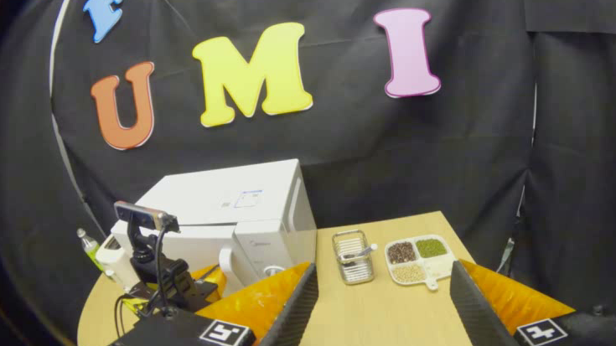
The estimated depth of the surface at column 416, row 95 from the camera is 0.693 m.
In terms of distance to the camera, between the surface at column 353, row 214 and the surface at column 569, row 78 the larger belongs to the surface at column 353, row 214.
The distance from the surface at column 569, row 78 to the surface at column 327, row 155 is 0.779 m.
The camera sees the surface at column 327, row 155 at a depth of 0.802 m.
The distance from the camera to the surface at column 363, row 200 is 0.855 m.
The z-distance from the camera to the surface at column 576, row 230 is 0.471 m.
Relative to the camera, the surface at column 513, row 169 sits at a depth of 0.734 m.
